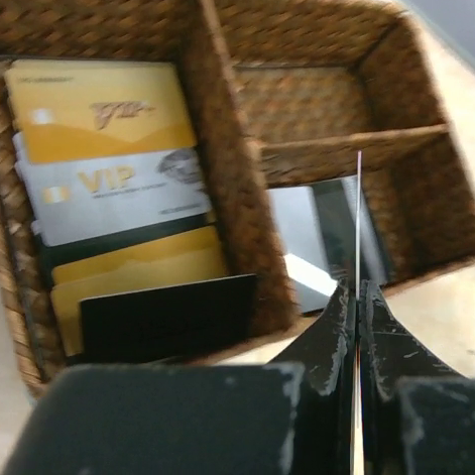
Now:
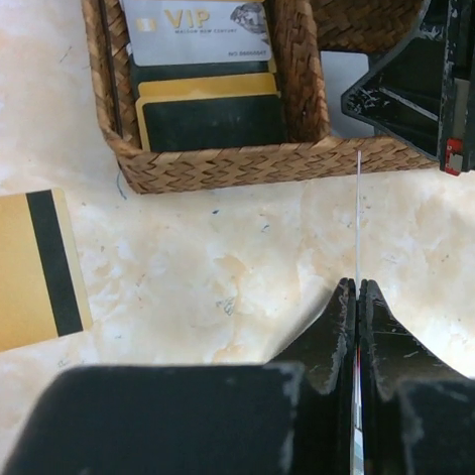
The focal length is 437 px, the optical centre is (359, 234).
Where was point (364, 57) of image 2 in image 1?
[307, 190]
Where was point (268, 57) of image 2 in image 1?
[206, 209]
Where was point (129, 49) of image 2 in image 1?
[37, 227]
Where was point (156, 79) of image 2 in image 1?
[75, 258]
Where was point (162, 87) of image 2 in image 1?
[83, 266]
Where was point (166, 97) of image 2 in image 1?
[89, 277]
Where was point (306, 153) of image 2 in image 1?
[269, 343]
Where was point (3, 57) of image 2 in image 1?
out of view
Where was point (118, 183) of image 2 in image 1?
[27, 393]
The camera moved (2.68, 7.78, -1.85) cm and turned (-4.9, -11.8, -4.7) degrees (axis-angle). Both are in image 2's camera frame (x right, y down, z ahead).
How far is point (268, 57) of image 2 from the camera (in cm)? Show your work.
Same point in image 1: (206, 209)
Lens distortion: small
Corrected for the turn = (206, 209) rotated by (4.9, 11.8, 4.7) degrees = (304, 165)
Shift in y = 165 − 57 = 108 px
Pixels from centre = 165 − 234 = -69 px
Depth = (focal length × move down − pixels from centre × move ahead) / shift = (437 × 7.78 − (-69) × (-1.85)) / 108 = (3399.86 − 127.65) / 108 = 3272.21 / 108 = 30.3 cm
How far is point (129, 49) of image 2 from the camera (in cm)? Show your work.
Same point in image 1: (37, 227)
Lens distortion: small
Corrected for the turn = (37, 227) rotated by (4.9, 11.8, 4.7) degrees = (160, 172)
Shift in y = 172 − 49 = 123 px
Pixels from centre = 172 − 234 = -62 px
Depth = (focal length × move down − pixels from centre × move ahead) / shift = (437 × 7.78 − (-62) × (-1.85)) / 123 = (3399.86 − 114.7) / 123 = 3285.16 / 123 = 26.7 cm
